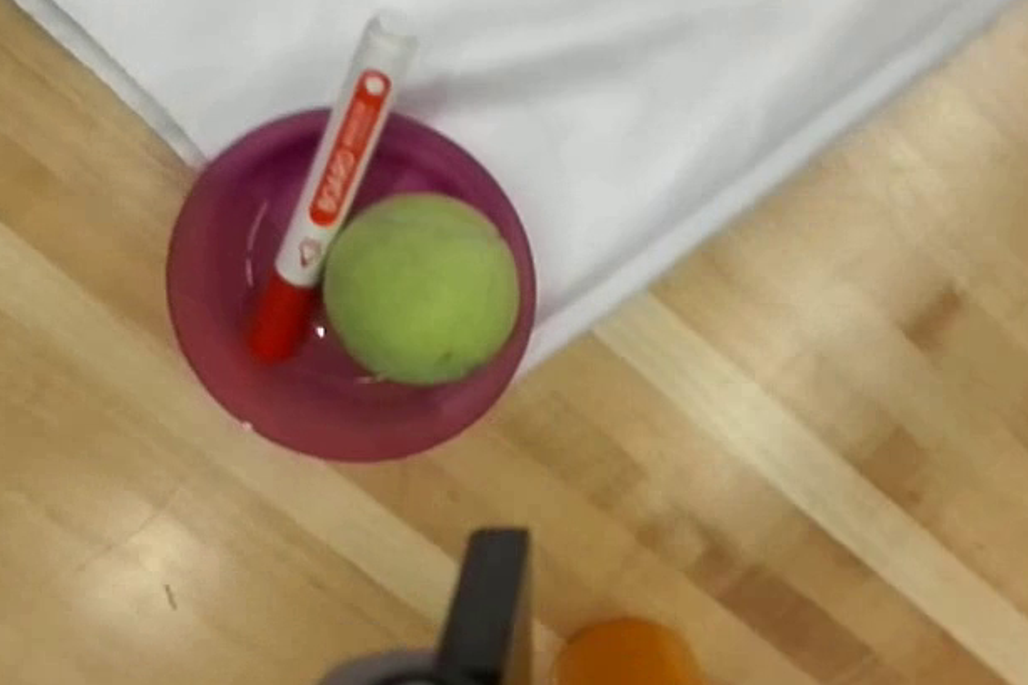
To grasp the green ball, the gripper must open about 2.5 inches.
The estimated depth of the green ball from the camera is 15.1 inches.
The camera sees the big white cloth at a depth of 17.0 inches.
